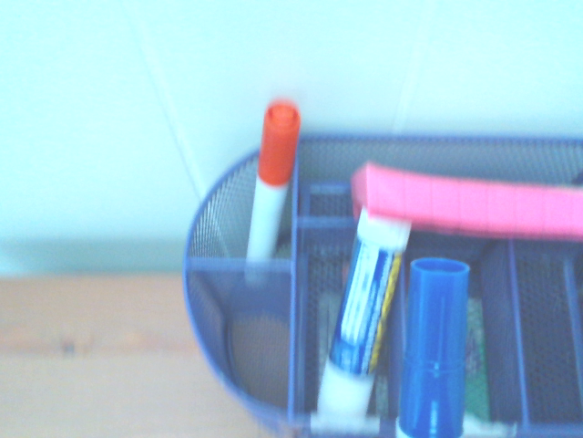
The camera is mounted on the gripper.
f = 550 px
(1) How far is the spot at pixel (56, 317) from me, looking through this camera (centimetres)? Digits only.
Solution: 33.6
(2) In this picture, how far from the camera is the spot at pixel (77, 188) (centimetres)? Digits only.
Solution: 30.9
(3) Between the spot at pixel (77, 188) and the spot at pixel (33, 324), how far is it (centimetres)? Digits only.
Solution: 9.2
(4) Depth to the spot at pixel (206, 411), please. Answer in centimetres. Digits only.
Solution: 31.1
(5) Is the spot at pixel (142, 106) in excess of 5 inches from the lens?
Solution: Yes.
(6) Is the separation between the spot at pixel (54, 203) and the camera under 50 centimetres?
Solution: Yes.
